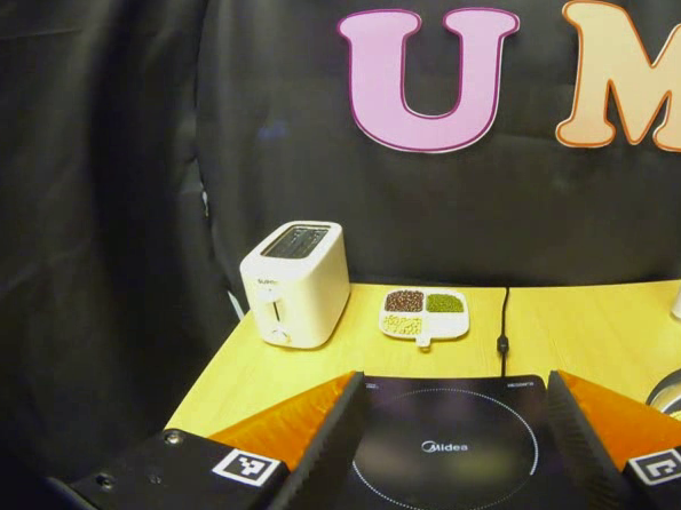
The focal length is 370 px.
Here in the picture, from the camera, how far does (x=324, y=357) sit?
56.0 centimetres

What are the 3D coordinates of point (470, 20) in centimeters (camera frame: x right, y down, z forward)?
(18.2, -43.6, 45.3)

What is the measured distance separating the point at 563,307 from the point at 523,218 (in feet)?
0.701

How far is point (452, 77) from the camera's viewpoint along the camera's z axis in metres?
0.522

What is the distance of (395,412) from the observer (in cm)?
39.1

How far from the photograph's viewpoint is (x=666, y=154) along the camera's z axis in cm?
44.2

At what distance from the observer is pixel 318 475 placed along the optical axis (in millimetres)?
94

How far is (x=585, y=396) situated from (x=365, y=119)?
60.6 centimetres

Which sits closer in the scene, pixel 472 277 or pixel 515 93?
pixel 515 93

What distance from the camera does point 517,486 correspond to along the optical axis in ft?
0.865

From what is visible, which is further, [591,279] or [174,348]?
[174,348]

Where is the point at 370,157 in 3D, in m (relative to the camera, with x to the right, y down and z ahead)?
(0.049, -0.201, 0.645)

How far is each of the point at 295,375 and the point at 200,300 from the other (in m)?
0.466

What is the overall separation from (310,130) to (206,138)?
0.253 metres

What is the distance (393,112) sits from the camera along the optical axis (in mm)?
587

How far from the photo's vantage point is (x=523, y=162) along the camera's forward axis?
553 millimetres

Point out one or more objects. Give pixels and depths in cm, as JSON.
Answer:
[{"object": "induction cooktop", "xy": [457, 439], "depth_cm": 34.0}]

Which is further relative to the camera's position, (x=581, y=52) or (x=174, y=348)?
(x=174, y=348)
